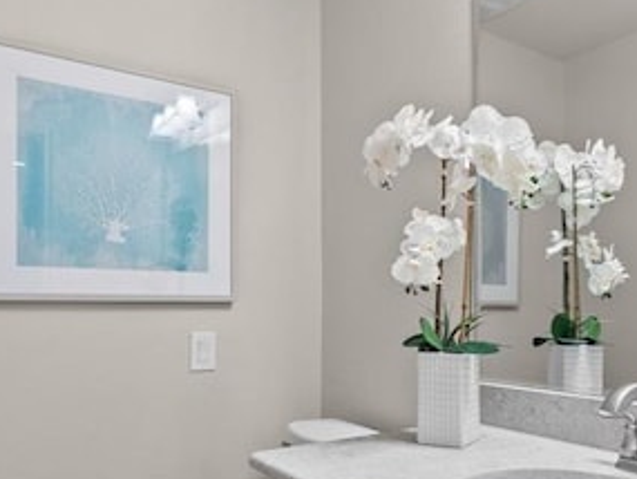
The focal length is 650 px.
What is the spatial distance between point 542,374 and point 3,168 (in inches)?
57.9

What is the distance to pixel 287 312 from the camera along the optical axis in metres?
2.26

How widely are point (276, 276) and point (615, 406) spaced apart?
1.39 metres

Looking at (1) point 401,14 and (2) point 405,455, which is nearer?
(2) point 405,455

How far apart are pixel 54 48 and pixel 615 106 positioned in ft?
4.93

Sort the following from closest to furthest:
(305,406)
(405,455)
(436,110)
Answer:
(405,455), (436,110), (305,406)

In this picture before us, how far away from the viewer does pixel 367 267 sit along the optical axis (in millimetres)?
2084

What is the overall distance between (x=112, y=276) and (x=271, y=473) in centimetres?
96

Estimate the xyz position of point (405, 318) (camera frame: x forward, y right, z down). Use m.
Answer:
(1.89, 0.26, 0.24)

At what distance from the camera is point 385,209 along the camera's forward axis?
2.02m

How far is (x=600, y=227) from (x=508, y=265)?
0.88ft

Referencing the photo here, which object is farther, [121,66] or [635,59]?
[121,66]

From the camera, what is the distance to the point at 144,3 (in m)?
2.15

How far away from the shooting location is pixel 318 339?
231cm

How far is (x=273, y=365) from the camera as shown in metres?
2.22

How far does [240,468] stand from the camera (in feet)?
7.00

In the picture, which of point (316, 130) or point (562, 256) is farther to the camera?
point (316, 130)

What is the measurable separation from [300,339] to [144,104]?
34.2 inches

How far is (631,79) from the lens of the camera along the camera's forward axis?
4.25ft

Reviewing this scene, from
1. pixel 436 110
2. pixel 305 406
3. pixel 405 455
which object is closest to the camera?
pixel 405 455

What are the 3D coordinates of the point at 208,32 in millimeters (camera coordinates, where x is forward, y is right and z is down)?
(2237, -316, -638)

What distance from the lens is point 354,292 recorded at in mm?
2138

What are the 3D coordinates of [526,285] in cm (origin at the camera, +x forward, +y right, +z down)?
(150, 51, 11)
